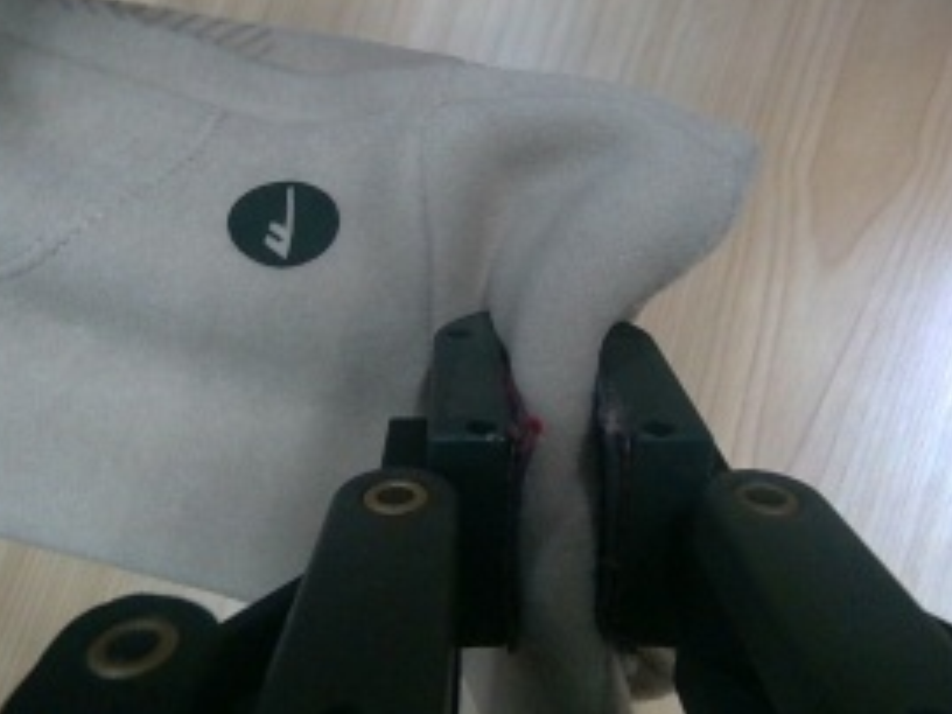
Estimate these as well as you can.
At what distance from the camera does the small dark round badge appear?
[A] 19.9 cm [B] 11.9 cm [C] 4.3 cm [D] 7.2 cm
-> B
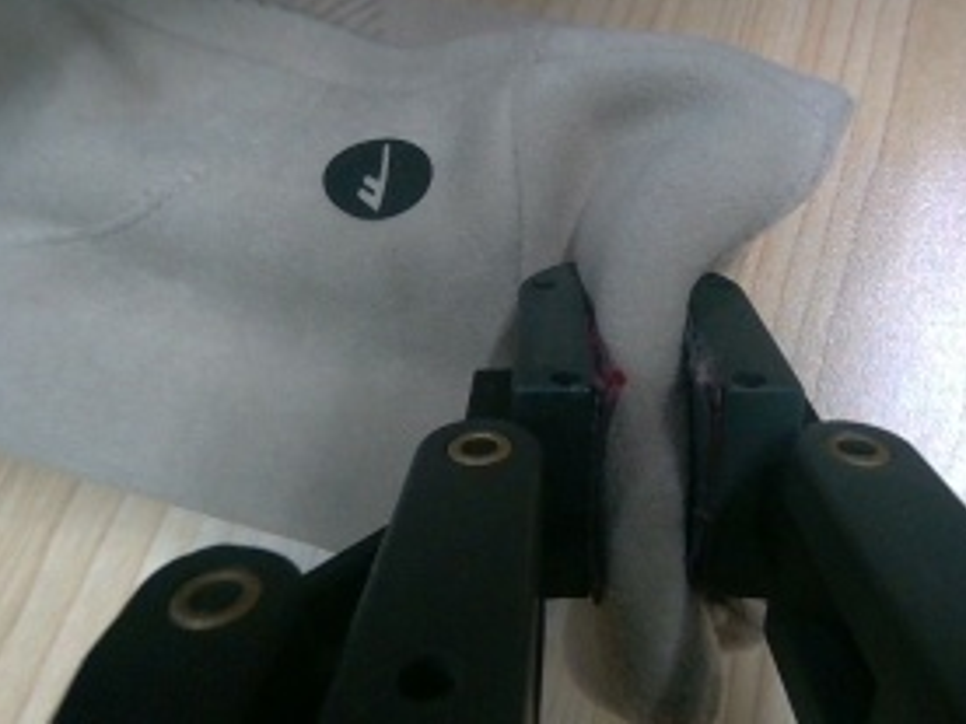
At what distance from the camera does the small dark round badge appear?
[A] 12.0 cm [B] 25.1 cm
-> A
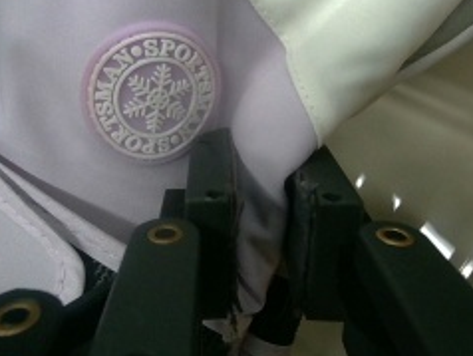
At what distance from the camera does the snowflake badge appear?
[A] 1.9 cm [B] 4.1 cm [C] 9.0 cm
-> C
